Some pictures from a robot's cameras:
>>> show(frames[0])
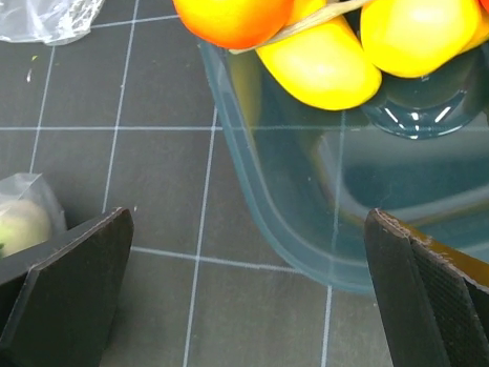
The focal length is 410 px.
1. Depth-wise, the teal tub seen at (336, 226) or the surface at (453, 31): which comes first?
The surface at (453, 31).
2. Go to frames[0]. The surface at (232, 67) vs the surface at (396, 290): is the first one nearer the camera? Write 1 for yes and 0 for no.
0
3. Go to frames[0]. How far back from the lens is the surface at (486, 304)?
0.073 meters.
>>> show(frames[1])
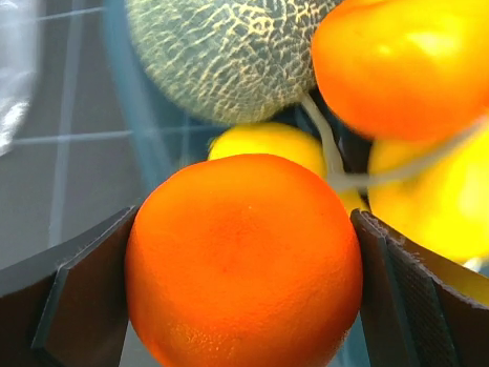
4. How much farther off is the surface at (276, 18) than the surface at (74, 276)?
0.083 meters.
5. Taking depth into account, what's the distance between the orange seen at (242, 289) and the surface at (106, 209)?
0.226 meters.
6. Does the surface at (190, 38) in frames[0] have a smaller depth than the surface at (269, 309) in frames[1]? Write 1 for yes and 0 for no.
0
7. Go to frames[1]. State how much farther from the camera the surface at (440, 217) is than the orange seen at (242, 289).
0.071 meters.
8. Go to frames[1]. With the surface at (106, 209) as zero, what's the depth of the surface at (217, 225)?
-0.195 meters.
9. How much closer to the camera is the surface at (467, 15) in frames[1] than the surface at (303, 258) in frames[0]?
0.093 meters.
